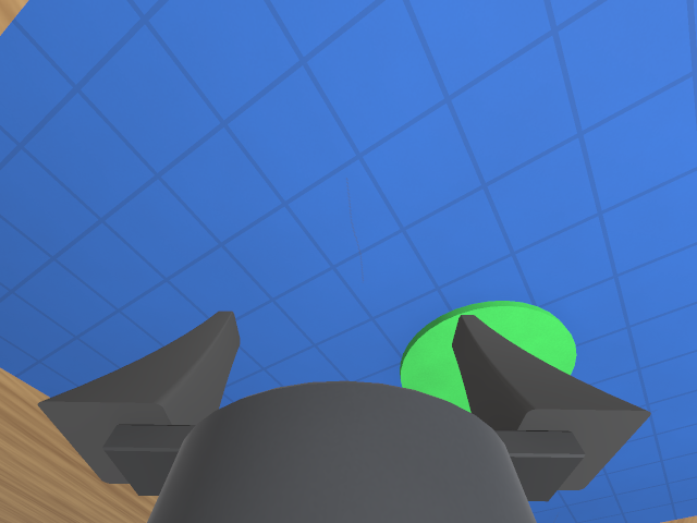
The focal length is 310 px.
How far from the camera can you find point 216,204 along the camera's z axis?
0.406 ft

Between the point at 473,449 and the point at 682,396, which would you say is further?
the point at 682,396

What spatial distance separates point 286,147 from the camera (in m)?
0.112

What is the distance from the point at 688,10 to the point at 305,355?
0.617ft

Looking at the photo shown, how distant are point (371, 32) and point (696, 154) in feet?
0.398

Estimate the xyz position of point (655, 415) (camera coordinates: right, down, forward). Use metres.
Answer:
(0.181, 0.091, 0.184)

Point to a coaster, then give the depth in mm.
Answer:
[506,317], 144 mm

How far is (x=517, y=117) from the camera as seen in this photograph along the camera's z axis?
10.6 cm

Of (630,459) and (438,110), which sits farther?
(630,459)

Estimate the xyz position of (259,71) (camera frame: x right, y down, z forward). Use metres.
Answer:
(-0.029, -0.061, 0.101)

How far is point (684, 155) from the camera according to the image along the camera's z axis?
0.111 metres

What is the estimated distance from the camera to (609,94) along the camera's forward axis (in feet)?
0.334

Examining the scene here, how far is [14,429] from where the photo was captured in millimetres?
207

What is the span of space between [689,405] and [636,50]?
20.0cm

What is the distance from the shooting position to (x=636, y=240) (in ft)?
0.419

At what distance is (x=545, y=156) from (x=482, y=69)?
0.126 feet

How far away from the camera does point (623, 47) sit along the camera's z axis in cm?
9.6

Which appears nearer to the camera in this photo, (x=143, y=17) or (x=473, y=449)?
(x=473, y=449)
